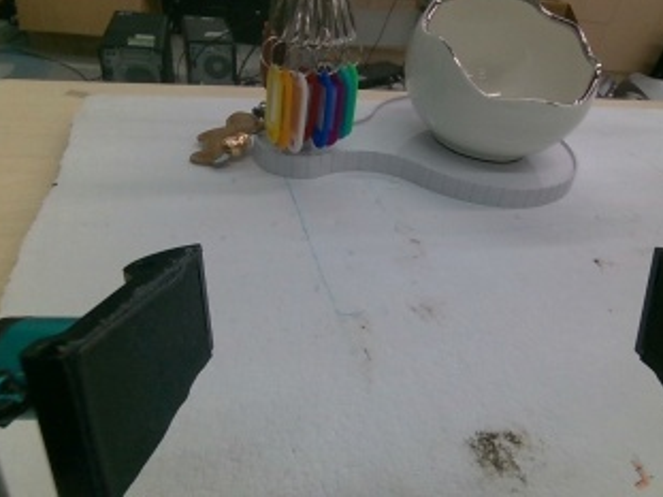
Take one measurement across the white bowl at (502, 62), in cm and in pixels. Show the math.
Physical size ≈ 12.4 cm
Edge pixels: (418, 21), (573, 127)
Apparent size = √((573 − 418)² + (127 − 21)²) = 188 px
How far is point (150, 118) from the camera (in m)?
0.339
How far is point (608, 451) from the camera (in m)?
0.178
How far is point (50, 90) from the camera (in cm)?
39.2
